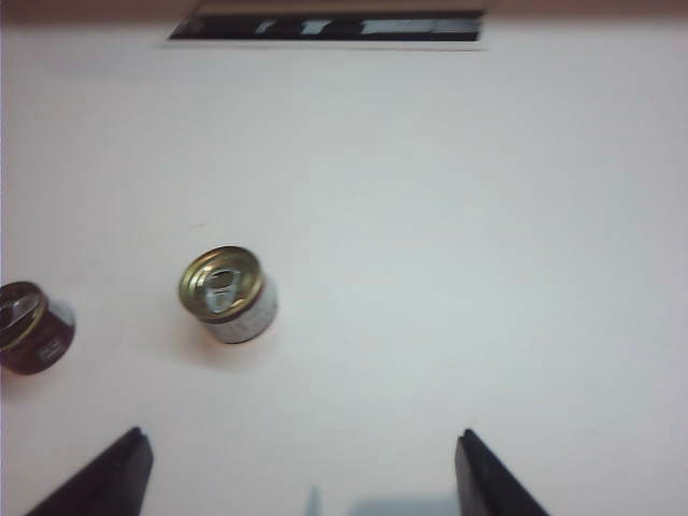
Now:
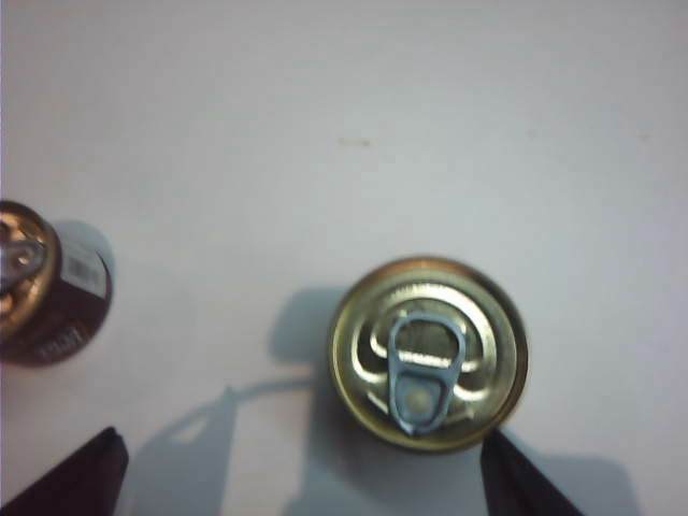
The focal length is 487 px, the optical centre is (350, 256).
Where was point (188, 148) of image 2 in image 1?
[109, 252]
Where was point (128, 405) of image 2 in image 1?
[90, 373]
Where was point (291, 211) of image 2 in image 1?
[167, 263]
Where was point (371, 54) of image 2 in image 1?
[200, 187]
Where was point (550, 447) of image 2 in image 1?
[296, 319]
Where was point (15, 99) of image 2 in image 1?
[5, 255]
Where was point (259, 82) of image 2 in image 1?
[144, 213]
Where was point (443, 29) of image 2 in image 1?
[234, 169]
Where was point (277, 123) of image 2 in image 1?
[156, 228]
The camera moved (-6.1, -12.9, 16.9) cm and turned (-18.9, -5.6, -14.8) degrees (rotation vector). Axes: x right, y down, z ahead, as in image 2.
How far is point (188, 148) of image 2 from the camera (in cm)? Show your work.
Match in image 1: (109, 252)
Lens distortion: small
Corrected for the turn = (109, 252) rotated by (18.9, 5.6, 14.8) degrees = (180, 31)
Disparity in y = 31 - 148 = -117 px
Pixels from centre = 31 - 256 = -225 px
Depth = (focal length * move down - pixels from centre * move ahead) / disparity = (487 * (-12.9) - (-225) * 16.9) / (-117) = (-6282.3 - (-3802.5)) / (-117) = -2479.8 / (-117) = 21.2 cm
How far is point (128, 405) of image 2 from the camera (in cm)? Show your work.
Match in image 1: (90, 373)
Lens distortion: small
Corrected for the turn = (90, 373) rotated by (18.9, 5.6, 14.8) degrees = (149, 149)
Disparity in y = 149 - 405 = -256 px
Pixels from centre = 149 - 256 = -107 px
Depth = (focal length * move down - pixels from centre * move ahead) / disparity = (487 * (-12.9) - (-107) * 16.9) / (-256) = (-6282.3 - (-1808.3)) / (-256) = -4474 / (-256) = 17.5 cm
